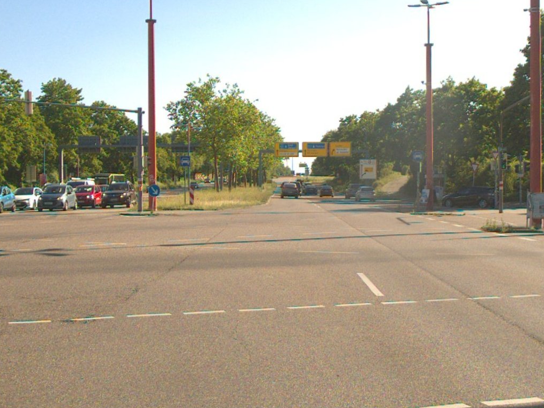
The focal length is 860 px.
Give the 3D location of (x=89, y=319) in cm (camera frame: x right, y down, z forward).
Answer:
(-215, 130, 1018)

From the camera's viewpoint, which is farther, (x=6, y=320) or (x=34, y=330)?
(x=6, y=320)

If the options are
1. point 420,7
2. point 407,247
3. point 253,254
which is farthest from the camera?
point 420,7

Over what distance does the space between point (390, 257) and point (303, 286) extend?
5.48 m

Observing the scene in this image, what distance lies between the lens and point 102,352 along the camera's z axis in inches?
321

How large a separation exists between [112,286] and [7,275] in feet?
8.95

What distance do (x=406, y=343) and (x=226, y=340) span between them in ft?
6.00

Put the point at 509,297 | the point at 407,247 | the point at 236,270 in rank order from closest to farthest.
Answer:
1. the point at 509,297
2. the point at 236,270
3. the point at 407,247

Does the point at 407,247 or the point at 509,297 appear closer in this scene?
the point at 509,297

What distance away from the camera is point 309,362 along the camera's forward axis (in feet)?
25.4

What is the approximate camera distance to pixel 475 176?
78090mm

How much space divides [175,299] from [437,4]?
1819 inches

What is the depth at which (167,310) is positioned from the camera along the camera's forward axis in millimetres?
10914

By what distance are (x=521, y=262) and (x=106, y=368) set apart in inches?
469

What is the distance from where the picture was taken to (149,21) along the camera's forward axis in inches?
1874

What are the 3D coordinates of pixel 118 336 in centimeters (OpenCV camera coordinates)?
(-161, 133, 908)

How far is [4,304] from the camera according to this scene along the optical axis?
37.3 feet

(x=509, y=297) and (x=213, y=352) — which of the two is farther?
(x=509, y=297)

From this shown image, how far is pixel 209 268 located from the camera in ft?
52.5

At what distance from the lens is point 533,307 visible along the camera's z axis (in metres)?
11.3

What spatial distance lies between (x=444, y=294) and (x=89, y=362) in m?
6.37

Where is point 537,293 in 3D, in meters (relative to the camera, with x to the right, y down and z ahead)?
(3.93, 1.26, 12.73)

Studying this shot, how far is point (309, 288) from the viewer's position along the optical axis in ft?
42.8
